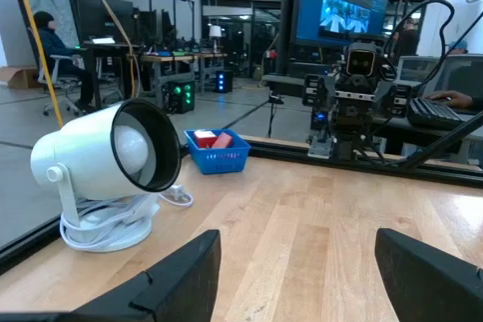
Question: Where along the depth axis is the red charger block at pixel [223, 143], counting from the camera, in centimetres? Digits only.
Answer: 69.4

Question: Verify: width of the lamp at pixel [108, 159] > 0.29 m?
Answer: no

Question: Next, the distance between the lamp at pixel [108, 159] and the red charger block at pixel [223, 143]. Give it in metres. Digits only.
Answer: 0.378

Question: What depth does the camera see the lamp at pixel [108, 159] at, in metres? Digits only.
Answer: 0.327

